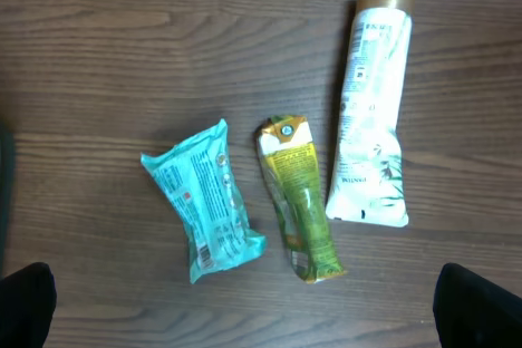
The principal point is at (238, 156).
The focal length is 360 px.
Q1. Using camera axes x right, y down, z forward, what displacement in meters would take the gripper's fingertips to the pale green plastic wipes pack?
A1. (-0.041, -0.020, 0.221)

